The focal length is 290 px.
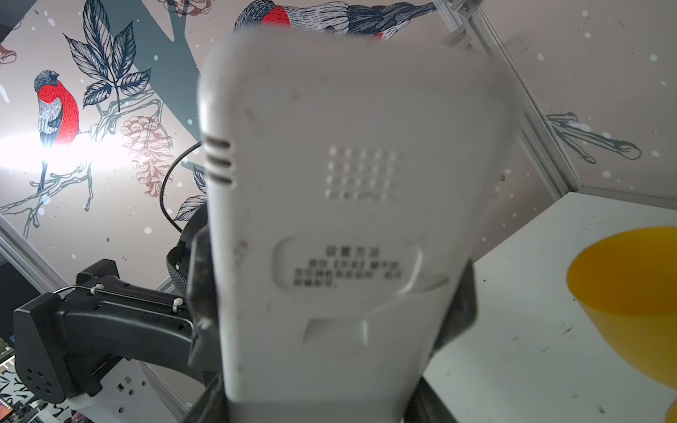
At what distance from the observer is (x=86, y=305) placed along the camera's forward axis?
10.57 inches

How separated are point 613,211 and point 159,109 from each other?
84.6cm

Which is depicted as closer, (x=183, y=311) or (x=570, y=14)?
(x=183, y=311)

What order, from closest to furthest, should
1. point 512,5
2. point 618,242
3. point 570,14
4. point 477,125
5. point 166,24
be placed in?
point 477,125 → point 618,242 → point 570,14 → point 512,5 → point 166,24

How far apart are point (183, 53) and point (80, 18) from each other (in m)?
0.214

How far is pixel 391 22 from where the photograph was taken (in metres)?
0.592

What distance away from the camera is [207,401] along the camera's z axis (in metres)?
0.075

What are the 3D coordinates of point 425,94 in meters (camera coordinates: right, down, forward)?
(0.013, -0.017, 0.046)

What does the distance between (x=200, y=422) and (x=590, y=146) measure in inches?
27.09

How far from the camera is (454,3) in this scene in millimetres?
550

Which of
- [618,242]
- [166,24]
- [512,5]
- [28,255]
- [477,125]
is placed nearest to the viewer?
[477,125]

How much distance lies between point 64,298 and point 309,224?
361mm

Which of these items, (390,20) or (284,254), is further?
(390,20)

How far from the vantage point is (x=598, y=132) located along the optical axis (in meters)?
0.514

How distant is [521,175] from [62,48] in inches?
38.90

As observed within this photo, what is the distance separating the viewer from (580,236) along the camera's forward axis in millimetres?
495

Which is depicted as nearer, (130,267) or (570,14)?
(570,14)

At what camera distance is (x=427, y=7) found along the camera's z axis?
58.9 cm

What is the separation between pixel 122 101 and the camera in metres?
0.595

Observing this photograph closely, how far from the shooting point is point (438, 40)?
23.66 inches

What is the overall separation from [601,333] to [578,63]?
16.40 inches

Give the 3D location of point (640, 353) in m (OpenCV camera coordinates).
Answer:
(0.196, 0.087, 0.203)

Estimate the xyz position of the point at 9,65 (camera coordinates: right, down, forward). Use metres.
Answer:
(-0.687, -0.285, 0.571)
